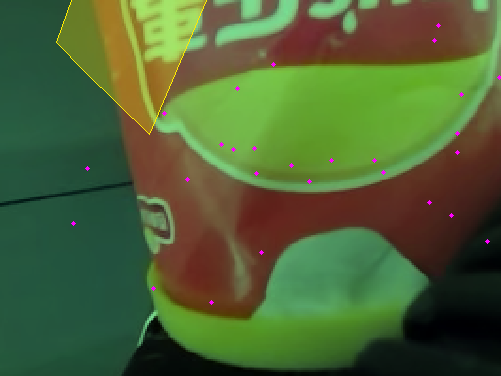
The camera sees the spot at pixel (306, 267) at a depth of 6.7 cm.
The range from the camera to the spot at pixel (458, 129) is 6.5 cm.
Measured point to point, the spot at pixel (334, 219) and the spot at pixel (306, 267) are 0.9 cm apart.
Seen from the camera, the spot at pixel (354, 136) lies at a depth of 6.5 cm.
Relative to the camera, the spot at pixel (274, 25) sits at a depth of 6.4 cm.
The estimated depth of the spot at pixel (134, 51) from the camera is 7.3 cm.
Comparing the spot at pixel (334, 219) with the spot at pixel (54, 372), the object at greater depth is the spot at pixel (54, 372).
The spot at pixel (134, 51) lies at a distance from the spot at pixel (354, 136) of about 4.0 cm.
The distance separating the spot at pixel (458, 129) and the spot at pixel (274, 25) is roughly 3.4 cm.
